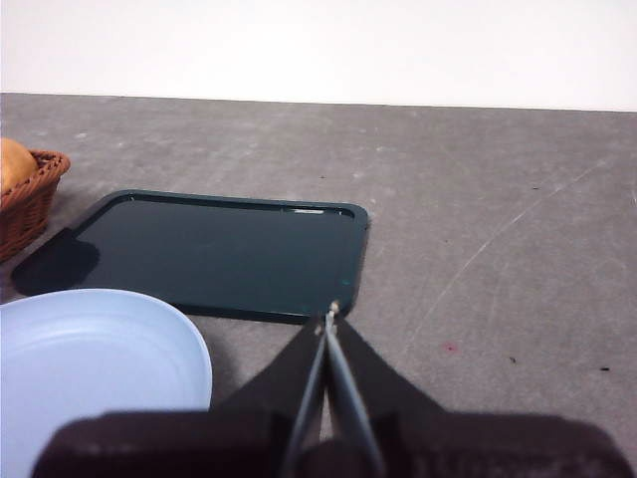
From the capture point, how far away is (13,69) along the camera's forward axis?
823mm

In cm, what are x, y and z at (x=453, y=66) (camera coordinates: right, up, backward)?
(19.4, 26.3, -69.1)

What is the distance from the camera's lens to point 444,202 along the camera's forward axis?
1.482 feet

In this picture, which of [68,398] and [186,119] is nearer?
[68,398]

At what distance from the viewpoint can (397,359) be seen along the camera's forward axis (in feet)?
0.922

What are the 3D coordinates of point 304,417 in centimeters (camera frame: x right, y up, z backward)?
(-0.4, -3.4, -8.6)

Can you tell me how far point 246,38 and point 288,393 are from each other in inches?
29.04

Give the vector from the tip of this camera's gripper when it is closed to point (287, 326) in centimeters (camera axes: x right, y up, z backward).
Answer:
(-2.8, -3.1, -18.4)

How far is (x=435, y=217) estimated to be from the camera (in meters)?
0.427

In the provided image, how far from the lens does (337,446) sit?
0.280 feet

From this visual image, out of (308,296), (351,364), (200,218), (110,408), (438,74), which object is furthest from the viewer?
(438,74)

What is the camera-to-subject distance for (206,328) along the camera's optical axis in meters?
0.309

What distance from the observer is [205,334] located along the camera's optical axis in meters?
0.305

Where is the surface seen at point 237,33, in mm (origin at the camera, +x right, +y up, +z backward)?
(-142, 327, -722)

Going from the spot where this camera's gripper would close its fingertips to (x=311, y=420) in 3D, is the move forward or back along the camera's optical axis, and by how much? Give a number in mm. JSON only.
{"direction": "back", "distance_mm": 28}

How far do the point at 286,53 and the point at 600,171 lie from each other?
486 mm

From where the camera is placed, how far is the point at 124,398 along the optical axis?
26.1 cm

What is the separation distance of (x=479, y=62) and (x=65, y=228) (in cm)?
59.9

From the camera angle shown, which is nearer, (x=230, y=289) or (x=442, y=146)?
(x=230, y=289)

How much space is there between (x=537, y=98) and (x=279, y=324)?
592 millimetres

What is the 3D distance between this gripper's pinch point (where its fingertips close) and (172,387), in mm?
178

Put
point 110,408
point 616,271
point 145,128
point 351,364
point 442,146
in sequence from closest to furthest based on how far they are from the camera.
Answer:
point 351,364, point 110,408, point 616,271, point 442,146, point 145,128

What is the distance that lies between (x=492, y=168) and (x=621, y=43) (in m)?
0.321

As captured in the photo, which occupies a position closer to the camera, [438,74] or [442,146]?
[442,146]

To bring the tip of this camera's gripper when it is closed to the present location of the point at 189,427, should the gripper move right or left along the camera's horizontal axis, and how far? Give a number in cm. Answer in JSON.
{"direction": "left", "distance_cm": 1.8}

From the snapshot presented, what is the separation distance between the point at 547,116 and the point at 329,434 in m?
0.617

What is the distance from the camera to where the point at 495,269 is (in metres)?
0.356
